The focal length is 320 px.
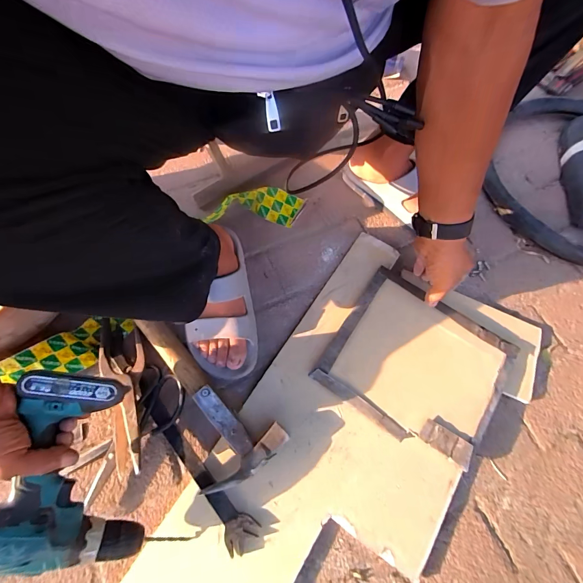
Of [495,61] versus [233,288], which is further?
[233,288]

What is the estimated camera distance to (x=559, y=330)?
56.7 cm

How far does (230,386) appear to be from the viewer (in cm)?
51.2

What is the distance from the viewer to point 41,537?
1.107 ft

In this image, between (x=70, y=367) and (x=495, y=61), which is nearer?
(x=495, y=61)

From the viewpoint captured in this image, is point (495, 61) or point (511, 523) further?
point (511, 523)

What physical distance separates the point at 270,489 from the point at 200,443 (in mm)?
123

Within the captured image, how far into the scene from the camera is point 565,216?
657 mm

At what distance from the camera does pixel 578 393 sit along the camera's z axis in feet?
1.711

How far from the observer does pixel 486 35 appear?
265 mm

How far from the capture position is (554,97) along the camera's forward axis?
30.44 inches

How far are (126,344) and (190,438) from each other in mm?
186

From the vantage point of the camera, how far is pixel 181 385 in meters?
0.482

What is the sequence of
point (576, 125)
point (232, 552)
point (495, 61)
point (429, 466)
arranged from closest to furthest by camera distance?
point (495, 61), point (232, 552), point (429, 466), point (576, 125)

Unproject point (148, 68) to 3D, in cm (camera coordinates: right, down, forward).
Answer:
(-9.7, -15.1, 21.3)

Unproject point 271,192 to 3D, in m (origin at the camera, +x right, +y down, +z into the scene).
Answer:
(-0.040, -0.199, 0.632)

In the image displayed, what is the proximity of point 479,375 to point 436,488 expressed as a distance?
0.180 m

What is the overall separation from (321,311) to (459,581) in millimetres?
415

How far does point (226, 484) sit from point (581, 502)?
0.516 meters

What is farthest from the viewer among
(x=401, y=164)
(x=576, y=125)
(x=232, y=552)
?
(x=576, y=125)

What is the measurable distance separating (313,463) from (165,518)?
0.710ft

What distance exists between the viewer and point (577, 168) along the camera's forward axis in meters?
0.656

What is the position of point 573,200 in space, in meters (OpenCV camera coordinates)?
(0.574, -0.185, 0.642)
